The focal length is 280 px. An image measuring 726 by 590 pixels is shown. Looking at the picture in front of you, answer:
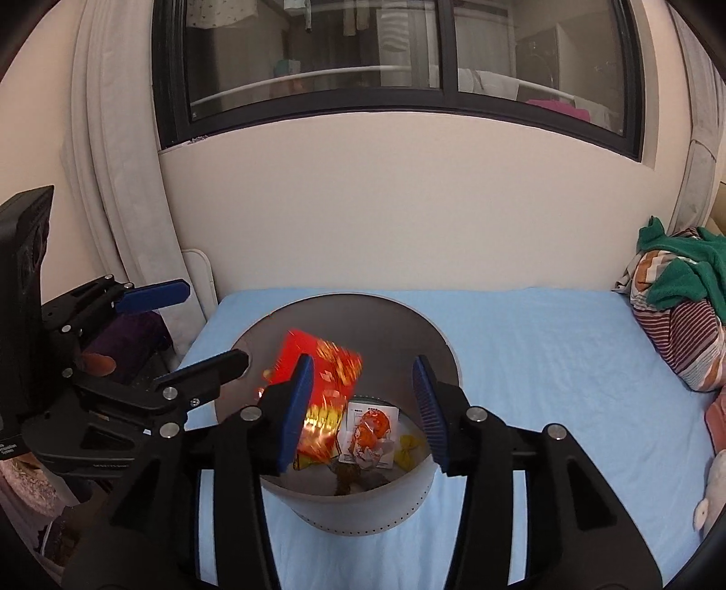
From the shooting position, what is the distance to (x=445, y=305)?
0.740m

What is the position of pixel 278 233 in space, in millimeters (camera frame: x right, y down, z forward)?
(-239, -167, 757)

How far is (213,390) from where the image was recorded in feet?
0.358

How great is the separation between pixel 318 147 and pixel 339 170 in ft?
0.263

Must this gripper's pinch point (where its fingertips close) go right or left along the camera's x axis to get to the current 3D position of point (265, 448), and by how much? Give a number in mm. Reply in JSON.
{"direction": "left", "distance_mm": 29}

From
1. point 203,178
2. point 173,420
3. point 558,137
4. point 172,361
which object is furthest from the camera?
point 172,361

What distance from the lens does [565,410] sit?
0.427 m

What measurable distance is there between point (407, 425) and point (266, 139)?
2.378 ft

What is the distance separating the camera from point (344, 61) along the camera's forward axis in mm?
583

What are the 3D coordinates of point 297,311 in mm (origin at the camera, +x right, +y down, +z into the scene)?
(-74, 22, 312)

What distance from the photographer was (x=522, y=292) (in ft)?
2.490

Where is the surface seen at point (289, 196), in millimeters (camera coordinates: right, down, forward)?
(-194, -254, 697)

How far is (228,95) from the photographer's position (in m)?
0.645

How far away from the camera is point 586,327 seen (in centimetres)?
60.5

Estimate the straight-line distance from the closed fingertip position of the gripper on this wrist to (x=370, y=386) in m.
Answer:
0.322

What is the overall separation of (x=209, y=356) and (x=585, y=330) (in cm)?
101.9

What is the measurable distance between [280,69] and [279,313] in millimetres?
763

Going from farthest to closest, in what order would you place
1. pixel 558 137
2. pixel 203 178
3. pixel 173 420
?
pixel 203 178, pixel 558 137, pixel 173 420

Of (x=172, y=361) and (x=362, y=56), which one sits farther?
(x=172, y=361)

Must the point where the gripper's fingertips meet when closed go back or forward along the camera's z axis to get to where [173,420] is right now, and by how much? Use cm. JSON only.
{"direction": "back", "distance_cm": 4.6}

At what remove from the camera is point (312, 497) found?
14.5 cm

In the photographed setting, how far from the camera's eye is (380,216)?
713mm

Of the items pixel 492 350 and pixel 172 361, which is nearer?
pixel 492 350

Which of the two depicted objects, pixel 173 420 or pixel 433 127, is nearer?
pixel 173 420

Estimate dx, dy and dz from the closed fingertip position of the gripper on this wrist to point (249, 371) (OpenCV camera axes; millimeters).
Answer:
(-126, 51, 154)

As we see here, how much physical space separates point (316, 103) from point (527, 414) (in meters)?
0.876

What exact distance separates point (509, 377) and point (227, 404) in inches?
21.31
